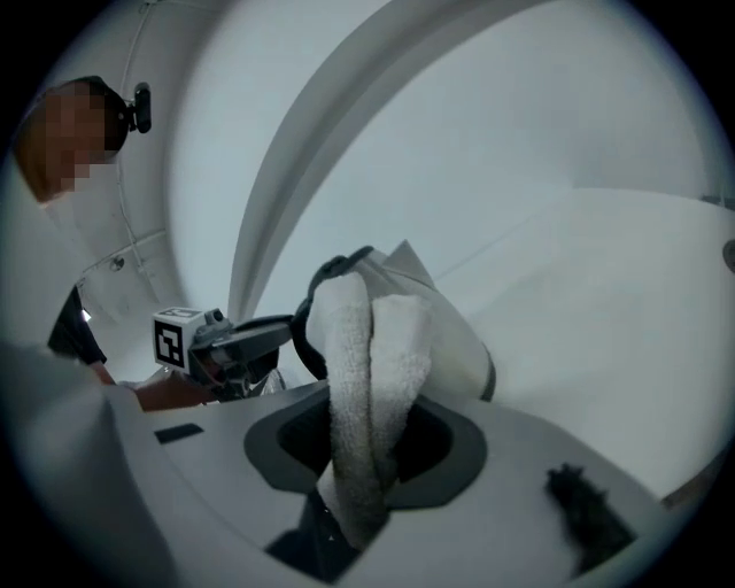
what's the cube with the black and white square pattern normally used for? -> it's normally used as a marker so cameras can track position and movement.
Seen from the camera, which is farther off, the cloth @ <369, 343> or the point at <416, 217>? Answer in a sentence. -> Of the pair the cloth @ <369, 343> and the point at <416, 217>, the one farther out is the point at <416, 217>.
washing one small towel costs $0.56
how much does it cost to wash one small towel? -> $0.56
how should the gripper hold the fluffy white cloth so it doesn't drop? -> pinch the folded fabric firmly
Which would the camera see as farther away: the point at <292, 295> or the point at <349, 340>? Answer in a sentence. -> Seen from the camera, of the point at <292, 295> and the point at <349, 340> the further one is the point at <292, 295>.
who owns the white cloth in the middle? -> can't tell from the photo
